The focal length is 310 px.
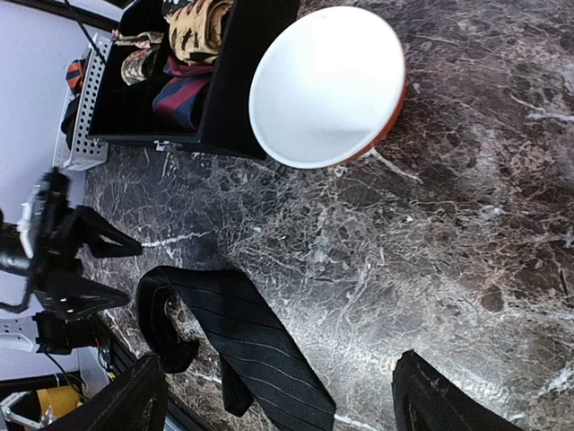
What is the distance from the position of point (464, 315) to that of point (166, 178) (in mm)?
371

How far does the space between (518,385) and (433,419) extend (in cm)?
14.3

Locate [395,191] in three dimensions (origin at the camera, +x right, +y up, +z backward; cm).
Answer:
(8.1, 1.7, -20.4)

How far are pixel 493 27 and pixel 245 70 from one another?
20.1 centimetres

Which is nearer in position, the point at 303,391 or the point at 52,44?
the point at 303,391

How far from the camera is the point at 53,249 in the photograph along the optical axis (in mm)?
237

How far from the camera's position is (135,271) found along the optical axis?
0.44 metres

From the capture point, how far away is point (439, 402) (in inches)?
2.48

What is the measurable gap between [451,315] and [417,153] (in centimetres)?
11.2

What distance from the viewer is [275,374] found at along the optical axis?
254 mm

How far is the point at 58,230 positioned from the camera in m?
0.25

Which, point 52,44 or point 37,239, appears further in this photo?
point 52,44

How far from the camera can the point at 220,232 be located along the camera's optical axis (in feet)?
1.04

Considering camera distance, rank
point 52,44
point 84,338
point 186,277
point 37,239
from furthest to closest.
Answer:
point 52,44
point 84,338
point 186,277
point 37,239

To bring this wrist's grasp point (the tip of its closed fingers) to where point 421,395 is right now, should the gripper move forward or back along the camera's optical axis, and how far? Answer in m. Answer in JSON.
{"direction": "back", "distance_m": 0.020}

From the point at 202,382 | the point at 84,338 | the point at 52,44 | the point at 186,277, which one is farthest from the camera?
the point at 52,44

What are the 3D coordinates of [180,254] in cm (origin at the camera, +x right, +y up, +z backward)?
(-11.9, -4.7, -36.0)

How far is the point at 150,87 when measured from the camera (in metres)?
0.34

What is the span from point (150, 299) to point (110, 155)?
1.151 ft

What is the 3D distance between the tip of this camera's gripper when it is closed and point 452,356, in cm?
14.4

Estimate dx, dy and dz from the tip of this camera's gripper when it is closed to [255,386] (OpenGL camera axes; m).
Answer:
(-0.023, -0.111, -0.170)

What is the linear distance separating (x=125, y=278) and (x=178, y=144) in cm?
32.4

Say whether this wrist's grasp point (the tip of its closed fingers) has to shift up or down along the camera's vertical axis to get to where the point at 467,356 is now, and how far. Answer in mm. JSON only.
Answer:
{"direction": "down", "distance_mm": 40}

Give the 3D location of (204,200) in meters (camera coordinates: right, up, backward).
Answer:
(-0.083, 0.017, -0.337)

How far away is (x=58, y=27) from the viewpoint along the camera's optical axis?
1.832 feet

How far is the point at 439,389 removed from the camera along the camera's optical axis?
66 millimetres

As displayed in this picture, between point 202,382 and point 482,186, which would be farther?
point 202,382
